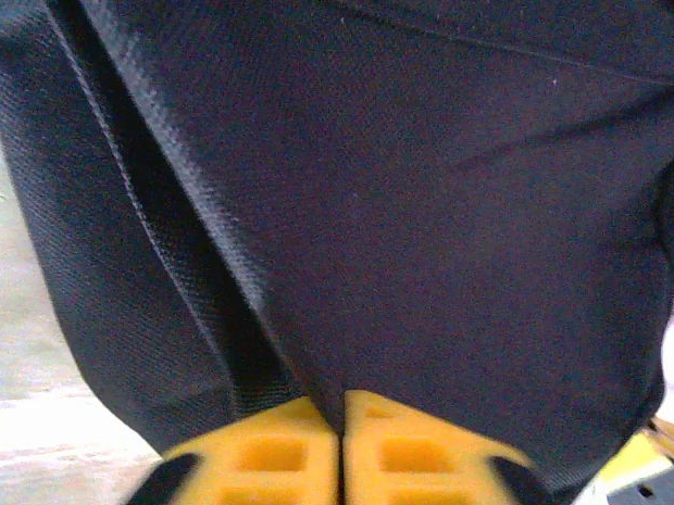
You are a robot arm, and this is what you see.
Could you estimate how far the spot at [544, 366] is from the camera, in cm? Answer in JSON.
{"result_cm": 19.9}

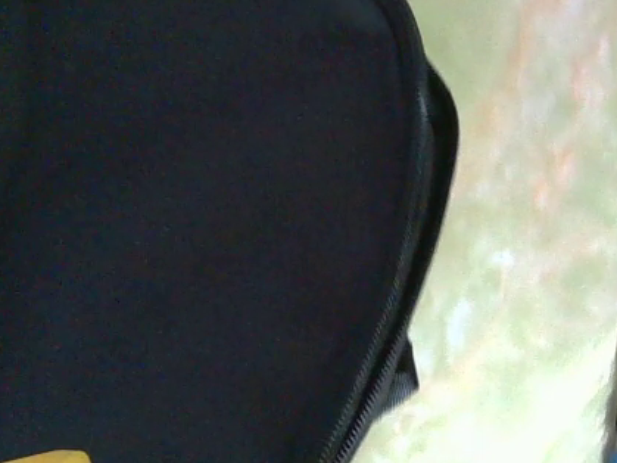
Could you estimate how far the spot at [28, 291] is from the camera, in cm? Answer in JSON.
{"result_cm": 20.6}

